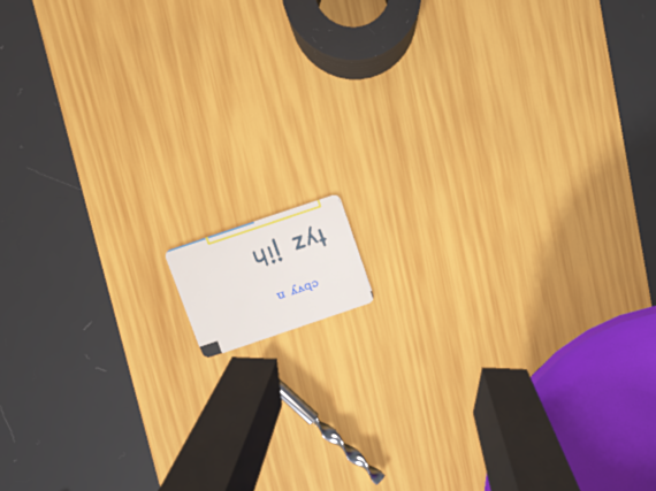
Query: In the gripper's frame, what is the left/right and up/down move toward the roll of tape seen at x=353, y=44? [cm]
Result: Slide 1.3cm to the left and 8.4cm up.
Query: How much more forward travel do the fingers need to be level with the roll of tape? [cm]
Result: Around 10.9cm forward.
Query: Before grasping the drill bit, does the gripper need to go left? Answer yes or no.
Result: yes
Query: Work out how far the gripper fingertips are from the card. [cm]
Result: 9.9cm, roughly.
